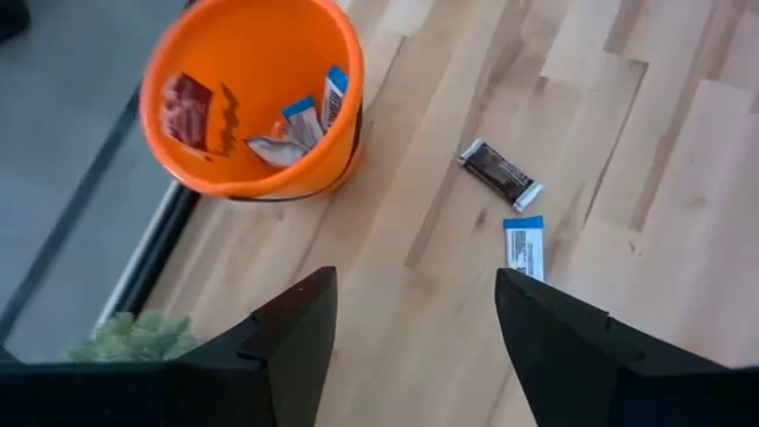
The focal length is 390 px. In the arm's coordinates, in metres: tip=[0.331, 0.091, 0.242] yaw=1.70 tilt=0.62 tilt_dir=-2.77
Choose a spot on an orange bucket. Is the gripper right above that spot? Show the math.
Orange bucket: at (246, 53)
Spot straight below the gripper: (442, 306)
Error right in the image ≈ -0.159 m
Error up in the image ≈ 0.216 m
Image right, in the arm's axes = (cos(yaw), sin(yaw)) = (cos(1.70), sin(1.70)) = (-0.129, 0.992)
Image up, in the arm's axes = (-sin(yaw), cos(yaw)) = (-0.992, -0.129)
Move = error right × image right + error up × image up = -0.159 × (-0.129, 0.992) + 0.216 × (-0.992, -0.129) = (-0.194, -0.186) m
Goal = tip + move = (0.331, 0.091) + (-0.194, -0.186) = (0.137, -0.095) m
Length of the move = √((-0.194)² + (-0.186)²) = 0.269 m
Lined up (within 0.02 m)? 0.269 ≥ 0.02, so no
